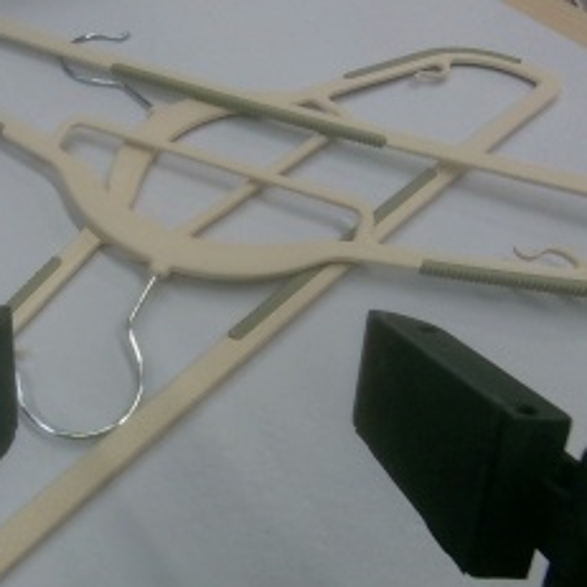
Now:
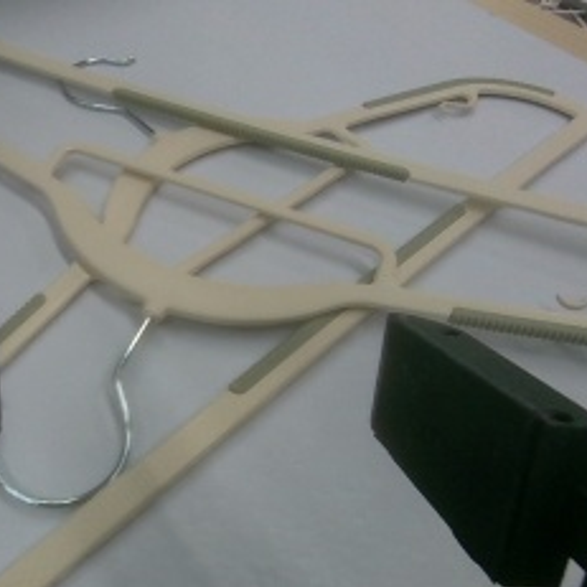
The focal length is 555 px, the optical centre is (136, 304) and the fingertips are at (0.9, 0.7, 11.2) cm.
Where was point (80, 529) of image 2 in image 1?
[100, 459]
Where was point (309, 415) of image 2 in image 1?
[299, 356]
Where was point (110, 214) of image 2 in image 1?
[115, 183]
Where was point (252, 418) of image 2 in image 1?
[250, 359]
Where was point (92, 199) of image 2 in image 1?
[98, 169]
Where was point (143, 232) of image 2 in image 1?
[146, 198]
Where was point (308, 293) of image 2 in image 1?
[296, 250]
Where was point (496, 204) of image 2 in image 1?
[465, 167]
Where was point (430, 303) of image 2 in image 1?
[403, 257]
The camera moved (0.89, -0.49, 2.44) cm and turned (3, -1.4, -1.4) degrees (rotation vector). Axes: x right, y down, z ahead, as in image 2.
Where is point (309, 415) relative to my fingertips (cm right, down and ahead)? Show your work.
Same point in image 1: (299, 356)
Lens distortion: small
Corrected for the turn = (299, 356) rotated by (-3, 1.4, 1.4) degrees = (313, 390)
Shift in y = 390 - 415 = -25 px
Pixels from centre = 390 - 304 = 86 px
Depth = (focal length · move down - pixels from centre · move ahead) / shift = (555 · (-0.49) - 86 · 2.44) / (-25) = (-271.95 - 209.84) / (-25) = -481.79 / (-25) = 19.3 cm
Right of the camera = (x - centre x) · depth / focal length = (309 - 136) · 19.3 / 555 = 6.0 cm
Down from the camera = (y - centre y) · depth / focal length = (415 - 304) · 19.3 / 555 = 3.9 cm
Offset = (right, down, depth) - fingertips = (6.0, 3.9, 19.3) - (0.9, 0.7, 11.2) = (5.1, 3.2, 8.1) cm
If I closed now, would that point be between the fingertips? no
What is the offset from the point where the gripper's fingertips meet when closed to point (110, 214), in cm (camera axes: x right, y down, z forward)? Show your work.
Same point in image 1: (115, 183)
Lens distortion: small
Corrected for the turn = (115, 183) rotated by (-3, 1.4, 1.4) degrees = (131, 213)
Shift in x = 131 - 110 = 21 px
Pixels from centre = 131 - 136 = -5 px
Depth = (focal length · move right - pixels from centre · move ahead) / shift = (555 · 0.89 - (-5) · 2.44) / 21 = (493.95 - (-12.2)) / 21 = 506.15 / 21 = 24.1 cm
Right of the camera = (x - centre x) · depth / focal length = (110 - 136) · 24.1 / 555 = -1.1 cm
Down from the camera = (y - centre y) · depth / focal length = (214 - 304) · 24.1 / 555 = -3.9 cm
Offset = (right, down, depth) - fingertips = (-1.1, -3.9, 24.1) - (0.9, 0.7, 11.2) = (-2.0, -4.6, 12.9) cm
If I closed now, would that point be between the fingertips? no
